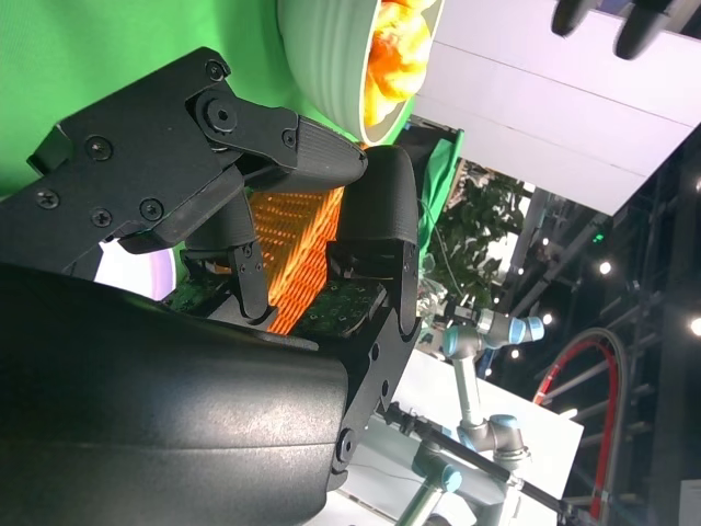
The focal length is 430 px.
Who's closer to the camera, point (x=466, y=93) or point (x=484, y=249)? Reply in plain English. Point (x=466, y=93), I think.
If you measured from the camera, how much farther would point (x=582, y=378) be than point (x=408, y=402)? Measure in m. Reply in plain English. Point (x=582, y=378) is farther by 2.57 m.
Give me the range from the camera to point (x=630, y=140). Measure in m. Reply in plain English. About 2.21 m.
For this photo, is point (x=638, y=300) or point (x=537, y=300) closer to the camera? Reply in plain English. Point (x=638, y=300) is closest.
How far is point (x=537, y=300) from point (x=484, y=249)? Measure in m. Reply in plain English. That's roughly 1.72 m.
